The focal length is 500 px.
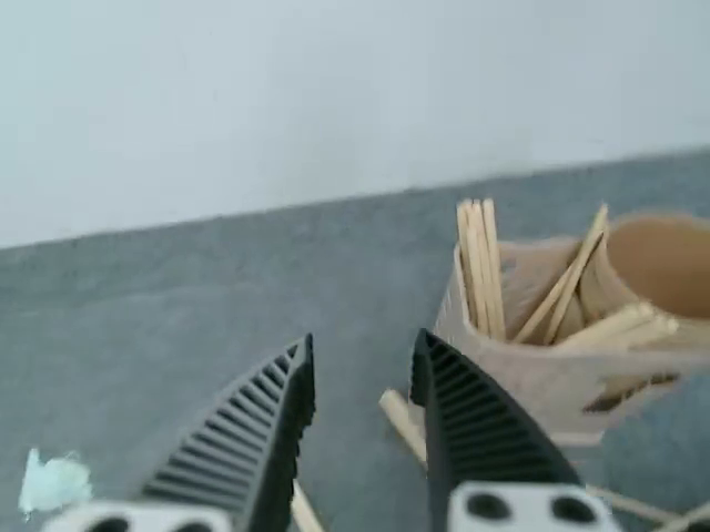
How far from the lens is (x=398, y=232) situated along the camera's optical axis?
1.681ft

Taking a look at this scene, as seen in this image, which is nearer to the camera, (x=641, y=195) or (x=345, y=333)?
(x=345, y=333)

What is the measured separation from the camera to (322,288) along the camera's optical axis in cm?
46.4

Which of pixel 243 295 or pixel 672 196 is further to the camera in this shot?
pixel 672 196

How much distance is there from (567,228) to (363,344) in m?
0.260

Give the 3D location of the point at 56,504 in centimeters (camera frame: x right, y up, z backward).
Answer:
(-20.4, -16.3, -34.3)

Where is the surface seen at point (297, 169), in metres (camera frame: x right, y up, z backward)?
(-0.054, 0.097, -0.495)

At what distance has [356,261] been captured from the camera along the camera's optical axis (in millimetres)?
486

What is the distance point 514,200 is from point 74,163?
432 mm

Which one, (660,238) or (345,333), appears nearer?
(660,238)

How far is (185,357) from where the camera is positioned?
415mm

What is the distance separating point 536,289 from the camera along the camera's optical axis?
1.095 ft

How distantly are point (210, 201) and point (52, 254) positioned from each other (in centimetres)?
15.3

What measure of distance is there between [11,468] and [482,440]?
0.393m

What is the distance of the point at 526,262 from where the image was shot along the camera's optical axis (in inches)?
12.24

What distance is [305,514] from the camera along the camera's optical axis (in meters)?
0.345

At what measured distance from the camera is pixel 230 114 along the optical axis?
1.411 ft
